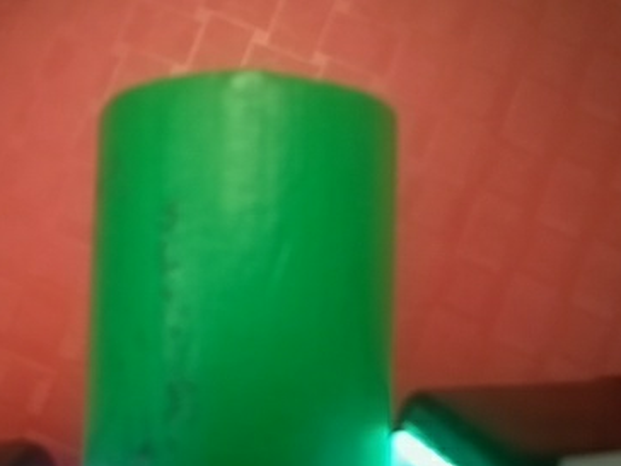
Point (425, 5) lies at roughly 3.1 in from the camera.
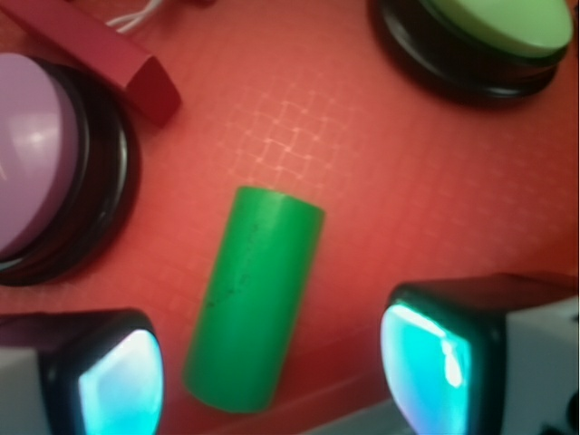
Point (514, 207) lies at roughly 4.4 in from the camera.
